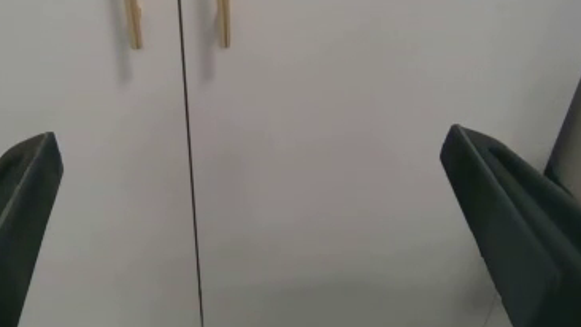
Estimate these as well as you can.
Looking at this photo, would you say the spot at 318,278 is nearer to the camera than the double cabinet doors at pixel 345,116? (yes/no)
no
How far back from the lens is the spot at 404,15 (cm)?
47.8 centimetres
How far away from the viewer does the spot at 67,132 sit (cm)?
49.3 centimetres
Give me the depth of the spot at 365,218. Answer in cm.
60.7 centimetres
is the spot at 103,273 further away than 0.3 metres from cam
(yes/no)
yes
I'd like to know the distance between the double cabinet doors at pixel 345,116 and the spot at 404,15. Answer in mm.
109 millimetres
